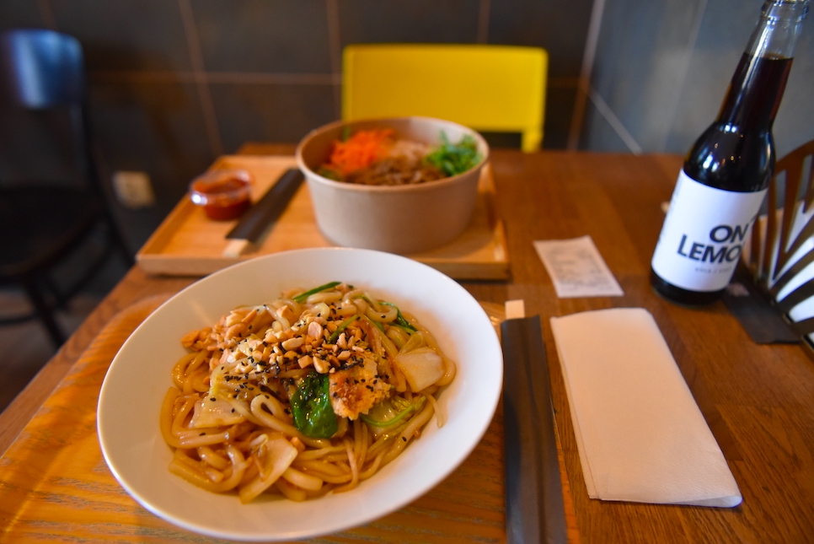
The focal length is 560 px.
Question: What's the minimum gripper opening that fits around the chopstick pair at (x=263, y=213)?
Answer: 1.0 inches

Question: Would you mind estimating how wide the kraft paper bowl at (x=391, y=202) is?
Answer: 5.6 inches

Question: Of the kraft paper bowl at (x=391, y=202) and the wooden serving tray at (x=302, y=231), which sits deeper in the scene?
Answer: the wooden serving tray

Question: Work out whether the chopstick pair at (x=263, y=213) or the white paper napkin is the more distant one.
Answer: the chopstick pair

Question: Give the 3D distance separating the kraft paper bowl at (x=391, y=202) and the chopstick pair at (x=263, y=213).
Answer: 5.9 inches

